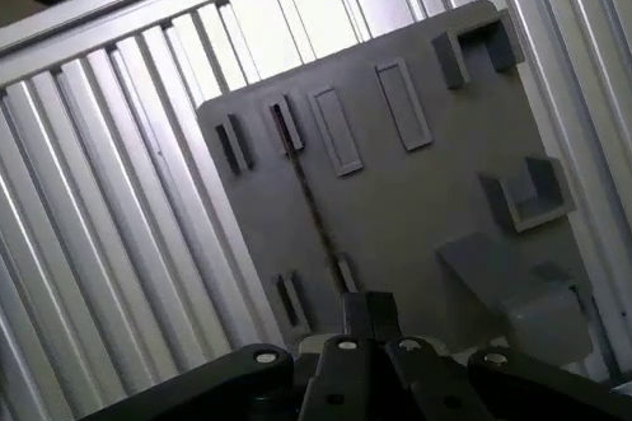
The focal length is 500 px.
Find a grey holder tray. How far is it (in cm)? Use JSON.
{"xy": [402, 124], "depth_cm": 32.0}
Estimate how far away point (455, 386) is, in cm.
9.8
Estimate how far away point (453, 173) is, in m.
0.33
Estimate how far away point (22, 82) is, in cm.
32.8
